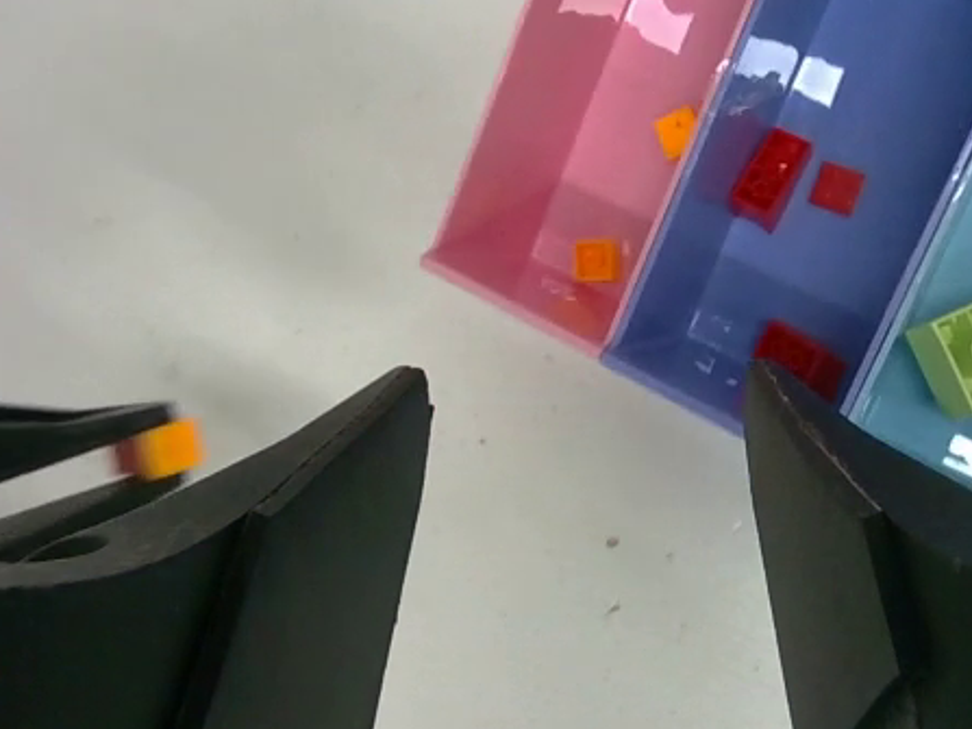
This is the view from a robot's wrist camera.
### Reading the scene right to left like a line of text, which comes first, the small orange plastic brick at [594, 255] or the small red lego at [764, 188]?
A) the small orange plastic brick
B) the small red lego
B

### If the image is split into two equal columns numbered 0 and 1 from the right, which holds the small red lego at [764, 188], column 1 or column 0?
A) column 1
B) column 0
B

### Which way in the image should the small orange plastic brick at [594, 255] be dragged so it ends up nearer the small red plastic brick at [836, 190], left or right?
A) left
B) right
B

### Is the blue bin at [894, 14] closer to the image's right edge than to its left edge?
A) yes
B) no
A

